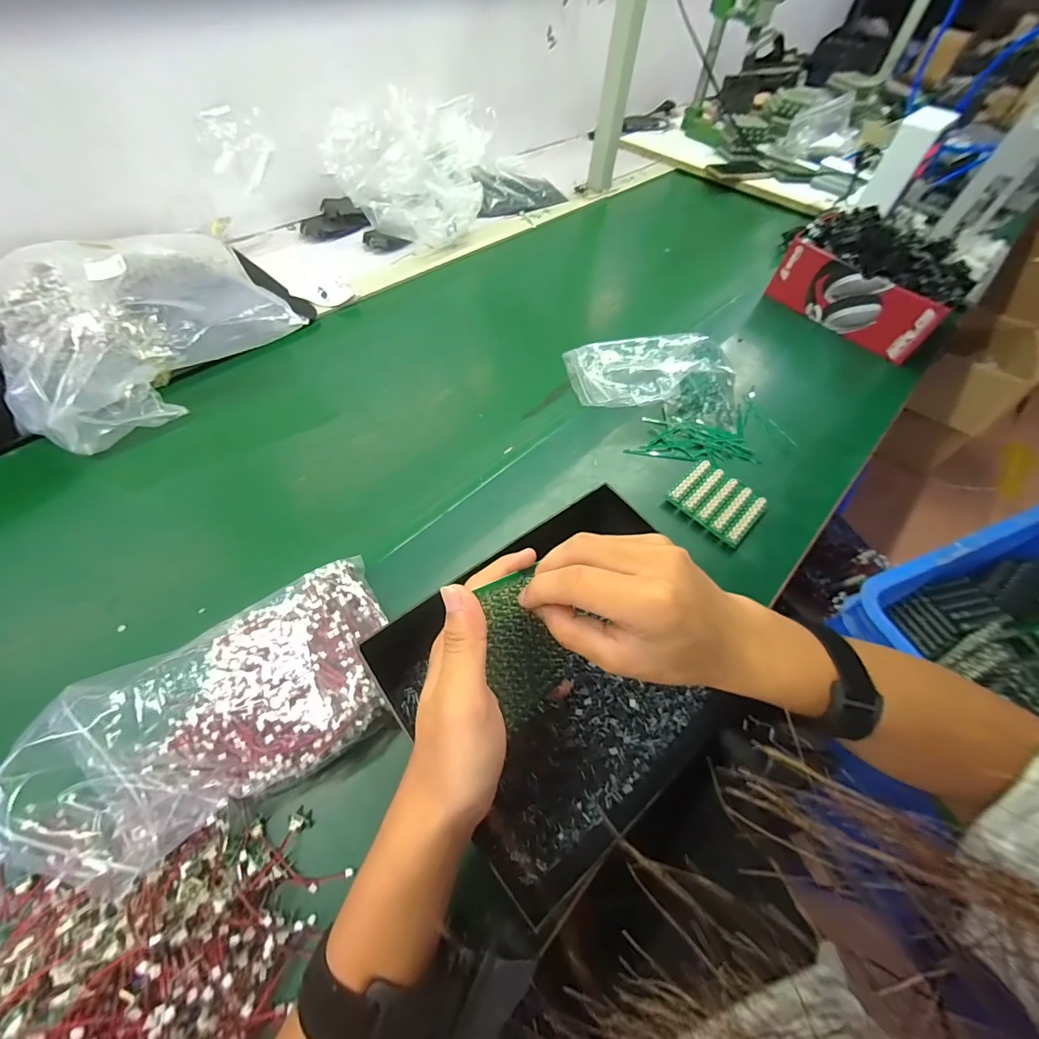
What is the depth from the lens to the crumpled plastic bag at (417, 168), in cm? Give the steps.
Opposite edges: (320, 152), (486, 152)
True size parallel to the image plane ≈ 28.9 cm
Size in pixels = 486 − 320 = 166 px
Focal length ≈ 440 px
Distance from the camera = focal length × true size ÷ size in pixels = 440 × 28.9 ÷ 166 = 76.6 cm
